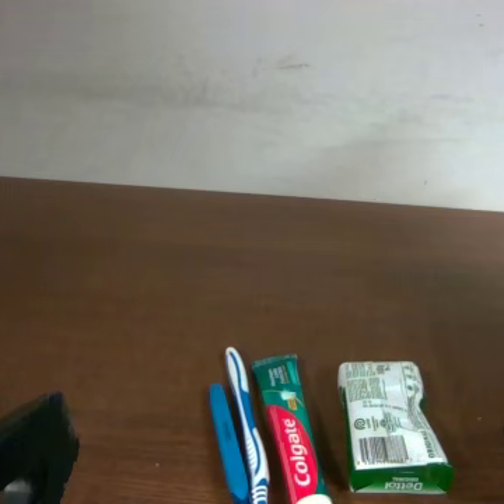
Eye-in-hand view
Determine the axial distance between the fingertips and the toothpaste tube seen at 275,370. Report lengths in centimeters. The toothpaste tube seen at 275,370: 18.6 centimeters.
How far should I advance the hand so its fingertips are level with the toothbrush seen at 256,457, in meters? It's 0.113 meters.
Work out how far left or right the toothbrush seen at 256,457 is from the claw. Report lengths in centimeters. For the toothbrush seen at 256,457: 2.3 centimeters left.
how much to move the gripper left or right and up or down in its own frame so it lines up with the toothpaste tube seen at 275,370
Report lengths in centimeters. It's 1.6 centimeters left and 14.7 centimeters down in the gripper's frame.
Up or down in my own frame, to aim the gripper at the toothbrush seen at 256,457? In gripper coordinates, pointing straight at the toothbrush seen at 256,457 requires the gripper to move down.
